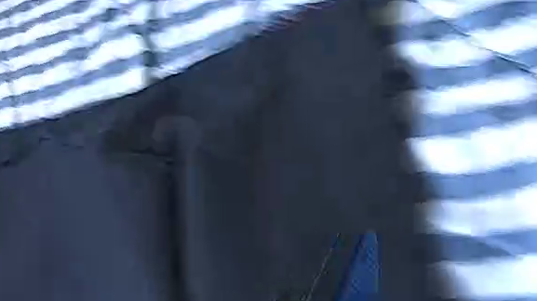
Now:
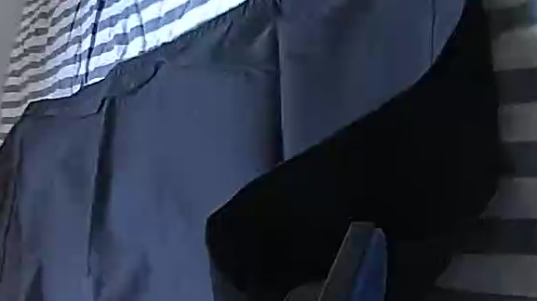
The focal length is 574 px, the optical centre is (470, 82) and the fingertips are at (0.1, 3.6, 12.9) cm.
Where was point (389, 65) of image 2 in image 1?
[299, 167]
